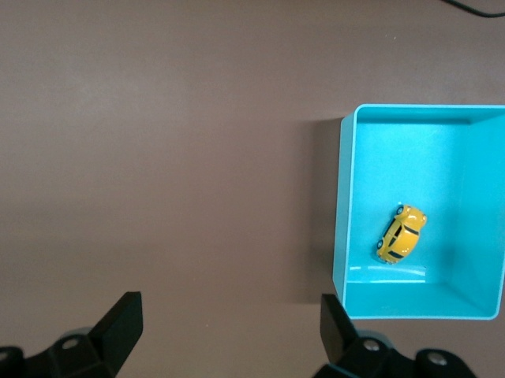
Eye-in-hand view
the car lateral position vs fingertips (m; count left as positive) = -0.262
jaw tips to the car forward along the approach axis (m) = 0.345
